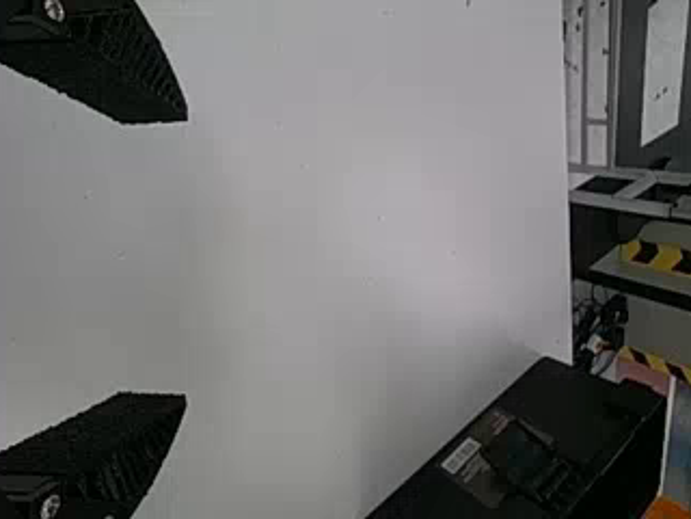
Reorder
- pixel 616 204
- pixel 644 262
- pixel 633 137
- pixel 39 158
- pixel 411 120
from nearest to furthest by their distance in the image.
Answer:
pixel 39 158 < pixel 411 120 < pixel 616 204 < pixel 633 137 < pixel 644 262

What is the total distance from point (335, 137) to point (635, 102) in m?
2.26

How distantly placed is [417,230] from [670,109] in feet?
8.44

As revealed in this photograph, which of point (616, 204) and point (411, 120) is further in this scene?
point (616, 204)

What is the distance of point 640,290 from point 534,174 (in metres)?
1.36

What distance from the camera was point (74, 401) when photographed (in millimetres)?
293

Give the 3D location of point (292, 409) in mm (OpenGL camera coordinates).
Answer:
(-44, -126, -393)

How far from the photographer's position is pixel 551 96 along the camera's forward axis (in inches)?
19.30

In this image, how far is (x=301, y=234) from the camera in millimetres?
357

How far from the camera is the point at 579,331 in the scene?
2285 millimetres

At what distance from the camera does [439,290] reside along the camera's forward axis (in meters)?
0.46

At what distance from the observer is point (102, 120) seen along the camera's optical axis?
0.26 m

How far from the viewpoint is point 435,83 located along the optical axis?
0.40 m

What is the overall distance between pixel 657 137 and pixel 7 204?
2.75 metres

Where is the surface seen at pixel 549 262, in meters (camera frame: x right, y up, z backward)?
(0.253, -0.004, -0.571)

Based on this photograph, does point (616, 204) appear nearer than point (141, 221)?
No

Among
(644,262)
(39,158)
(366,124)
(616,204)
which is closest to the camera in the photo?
(39,158)

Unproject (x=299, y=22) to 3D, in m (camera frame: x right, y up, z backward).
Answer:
(-0.031, 0.160, -0.315)

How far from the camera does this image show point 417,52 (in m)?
0.38

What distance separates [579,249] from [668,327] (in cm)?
79.1

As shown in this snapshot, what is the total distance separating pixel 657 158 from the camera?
2.35 metres

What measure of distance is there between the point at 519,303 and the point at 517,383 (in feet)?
0.35
